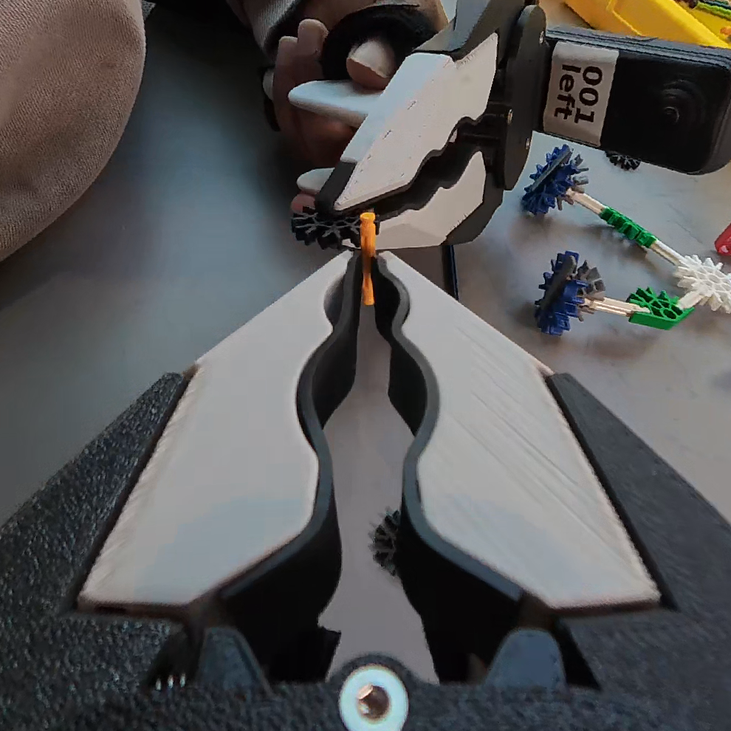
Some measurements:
Of pixel (326, 367) and pixel (430, 225), the one farther from the camera is pixel (430, 225).
Of pixel (489, 388) and pixel (198, 56), the one farther from the camera is pixel (198, 56).
Of pixel (654, 299) and pixel (26, 367), the one farther from the camera is pixel (654, 299).
Along the camera's viewing axis, pixel (150, 241) is 10.1 inches out.
As the crow flies, pixel (489, 388) to pixel (430, 225) is 4.3 inches.
